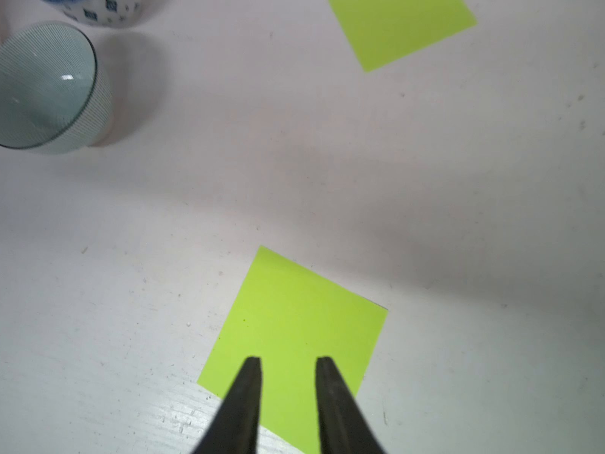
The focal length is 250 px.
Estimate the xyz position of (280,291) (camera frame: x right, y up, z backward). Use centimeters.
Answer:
(-1.9, -5.1, -21.5)

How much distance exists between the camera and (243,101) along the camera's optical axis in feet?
0.822

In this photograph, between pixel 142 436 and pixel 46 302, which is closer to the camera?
pixel 142 436

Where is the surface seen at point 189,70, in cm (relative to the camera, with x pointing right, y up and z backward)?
(-12.0, 15.4, -26.0)

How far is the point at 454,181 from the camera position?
0.749 ft

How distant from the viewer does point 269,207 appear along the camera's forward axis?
0.229 metres

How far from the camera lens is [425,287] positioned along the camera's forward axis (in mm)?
213

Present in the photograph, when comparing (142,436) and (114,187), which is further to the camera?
(114,187)

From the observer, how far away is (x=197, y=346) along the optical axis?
0.209 m

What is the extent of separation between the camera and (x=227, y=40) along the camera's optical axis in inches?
10.43

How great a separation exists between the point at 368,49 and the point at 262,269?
0.738 feet

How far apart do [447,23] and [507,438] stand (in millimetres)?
333

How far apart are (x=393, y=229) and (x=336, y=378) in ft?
0.530

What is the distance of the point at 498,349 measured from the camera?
8.01 inches

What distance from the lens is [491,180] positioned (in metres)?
0.227

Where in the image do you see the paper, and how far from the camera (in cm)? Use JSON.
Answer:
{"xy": [296, 327], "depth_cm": 21.0}

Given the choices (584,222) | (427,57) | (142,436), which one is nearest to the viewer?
(142,436)

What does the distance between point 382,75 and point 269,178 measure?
144 millimetres
